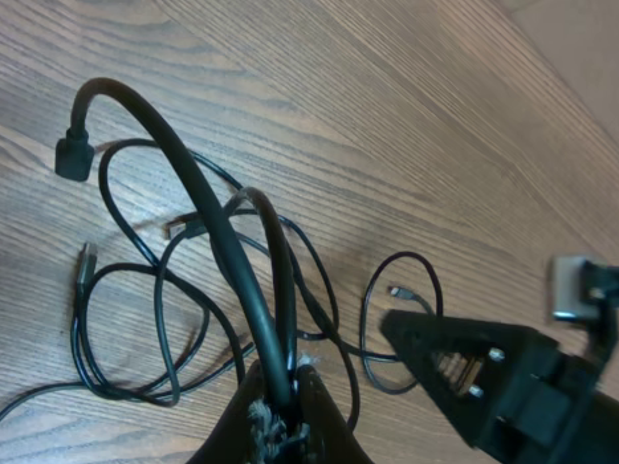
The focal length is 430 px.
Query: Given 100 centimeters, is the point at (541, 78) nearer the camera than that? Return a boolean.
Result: True
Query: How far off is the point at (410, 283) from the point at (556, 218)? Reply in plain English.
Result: The point at (410, 283) lies at a distance from the point at (556, 218) of about 288 millimeters.
